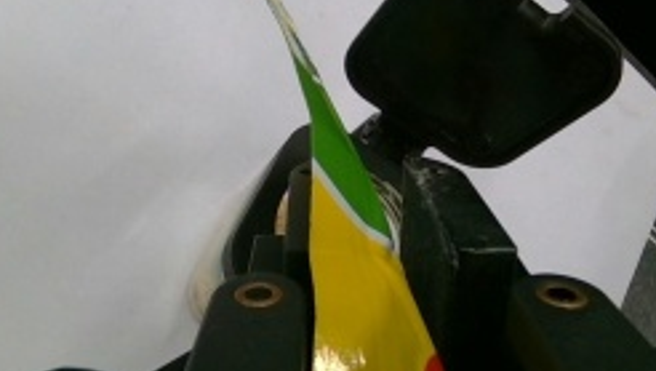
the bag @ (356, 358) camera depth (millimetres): 76
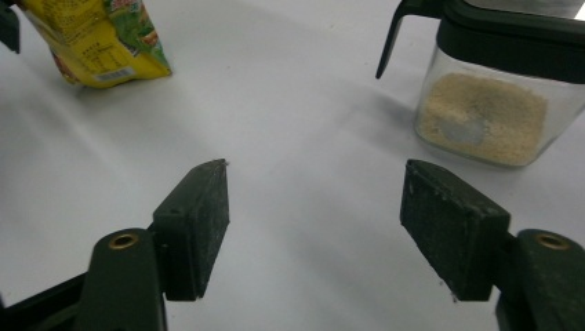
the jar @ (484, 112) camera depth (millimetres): 155
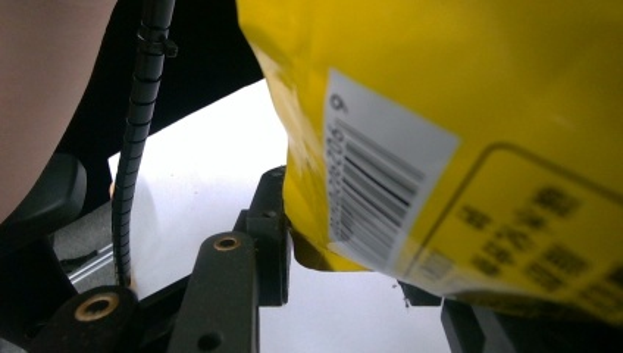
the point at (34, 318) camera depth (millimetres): 293
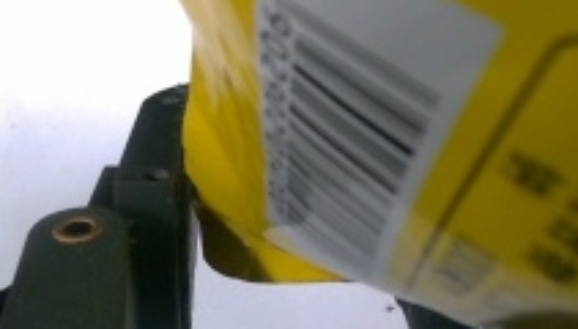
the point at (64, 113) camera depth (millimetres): 278
